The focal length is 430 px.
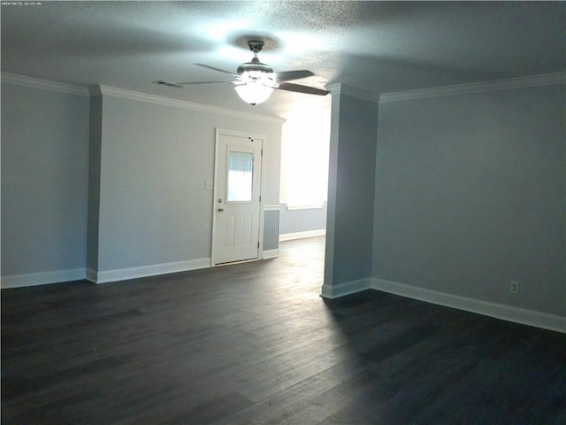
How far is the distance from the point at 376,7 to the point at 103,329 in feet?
10.9

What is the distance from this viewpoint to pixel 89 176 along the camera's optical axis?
5473mm

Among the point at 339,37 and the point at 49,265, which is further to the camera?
the point at 49,265

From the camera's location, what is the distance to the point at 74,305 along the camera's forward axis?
4422 millimetres

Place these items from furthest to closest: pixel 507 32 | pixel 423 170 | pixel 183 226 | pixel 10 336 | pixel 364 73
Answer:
1. pixel 183 226
2. pixel 423 170
3. pixel 364 73
4. pixel 10 336
5. pixel 507 32

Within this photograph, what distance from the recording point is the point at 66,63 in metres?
4.19

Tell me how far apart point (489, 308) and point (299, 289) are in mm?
2173

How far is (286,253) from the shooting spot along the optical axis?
26.4 ft

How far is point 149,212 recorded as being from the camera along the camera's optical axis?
5.76m

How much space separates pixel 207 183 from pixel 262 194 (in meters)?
1.16

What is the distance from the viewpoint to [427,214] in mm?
5078

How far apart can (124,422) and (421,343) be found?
8.17 ft

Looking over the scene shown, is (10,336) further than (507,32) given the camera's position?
Yes

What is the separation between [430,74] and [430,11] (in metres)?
1.65

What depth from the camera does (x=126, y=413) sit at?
2486 millimetres

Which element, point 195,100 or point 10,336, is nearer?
point 10,336

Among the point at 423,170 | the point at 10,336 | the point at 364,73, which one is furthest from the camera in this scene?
the point at 423,170

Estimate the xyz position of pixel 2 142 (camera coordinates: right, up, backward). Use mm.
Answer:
(-3114, 770, -4816)

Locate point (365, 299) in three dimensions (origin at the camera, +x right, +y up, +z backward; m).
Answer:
(0.97, -1.02, -5.07)

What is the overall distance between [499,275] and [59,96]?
5367 millimetres

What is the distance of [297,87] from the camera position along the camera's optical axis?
355 centimetres

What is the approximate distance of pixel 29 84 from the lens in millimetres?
4922

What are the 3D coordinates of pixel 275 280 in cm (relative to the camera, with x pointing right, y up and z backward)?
(-10, -92, -592)
